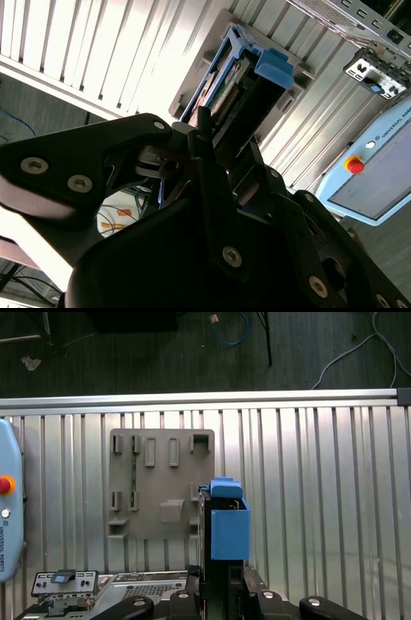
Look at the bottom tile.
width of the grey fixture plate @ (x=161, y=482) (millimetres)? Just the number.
183

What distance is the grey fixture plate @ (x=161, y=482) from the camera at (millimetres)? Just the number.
499

